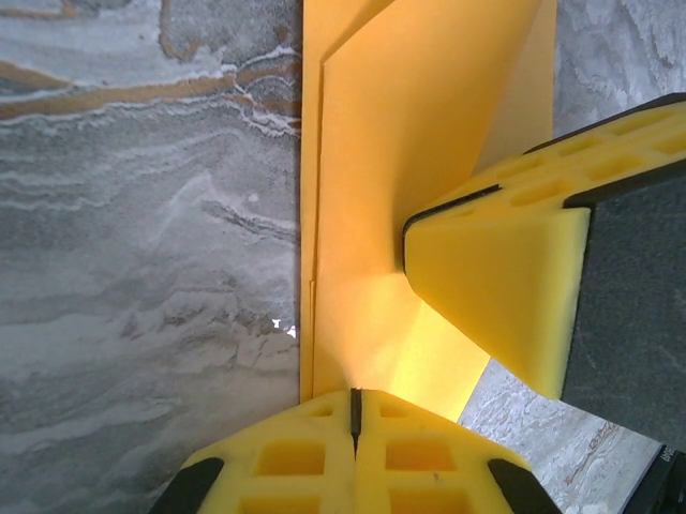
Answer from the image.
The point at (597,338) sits 0.066 m from the camera.
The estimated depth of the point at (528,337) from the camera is 0.071 m.
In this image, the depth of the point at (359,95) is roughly 0.081 m.
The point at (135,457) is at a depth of 0.066 m.
